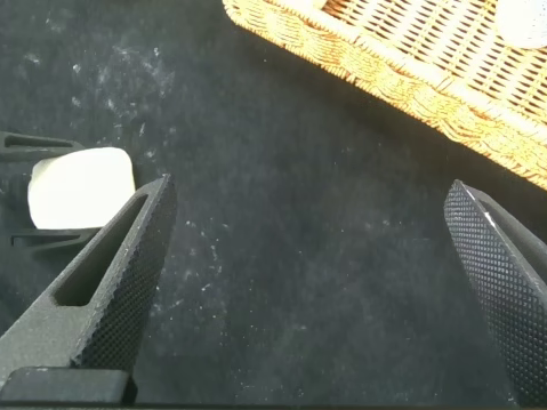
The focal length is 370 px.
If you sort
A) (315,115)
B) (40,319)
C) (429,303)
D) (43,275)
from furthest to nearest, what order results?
1. (43,275)
2. (315,115)
3. (429,303)
4. (40,319)

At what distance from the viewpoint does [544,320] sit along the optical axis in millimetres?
71

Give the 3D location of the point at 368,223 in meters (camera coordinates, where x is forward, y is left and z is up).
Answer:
(0.270, -0.069, -0.013)

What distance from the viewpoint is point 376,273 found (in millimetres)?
265

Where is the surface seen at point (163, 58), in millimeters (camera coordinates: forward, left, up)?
(313, 91, 122)

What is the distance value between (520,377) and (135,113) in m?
0.31

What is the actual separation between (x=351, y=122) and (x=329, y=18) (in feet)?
0.27

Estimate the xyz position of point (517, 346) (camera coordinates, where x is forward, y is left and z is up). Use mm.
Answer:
(79, -54, -31)

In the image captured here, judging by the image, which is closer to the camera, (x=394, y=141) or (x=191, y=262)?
(x=394, y=141)

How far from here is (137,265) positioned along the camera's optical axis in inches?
3.78

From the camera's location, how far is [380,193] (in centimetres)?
27.0

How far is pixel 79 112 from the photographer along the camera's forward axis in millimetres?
322

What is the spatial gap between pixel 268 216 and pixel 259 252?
0.03m

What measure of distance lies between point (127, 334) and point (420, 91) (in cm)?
21.2

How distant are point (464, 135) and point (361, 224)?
0.09 m

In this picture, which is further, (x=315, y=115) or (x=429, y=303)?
(x=315, y=115)

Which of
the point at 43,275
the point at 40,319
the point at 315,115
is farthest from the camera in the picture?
the point at 43,275

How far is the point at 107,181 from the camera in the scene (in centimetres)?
29.1

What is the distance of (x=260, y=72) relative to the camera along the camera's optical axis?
11.65 inches

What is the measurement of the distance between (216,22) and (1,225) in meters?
0.25

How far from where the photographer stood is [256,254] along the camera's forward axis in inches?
11.15

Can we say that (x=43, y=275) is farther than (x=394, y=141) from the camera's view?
Yes

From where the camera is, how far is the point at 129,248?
94 millimetres
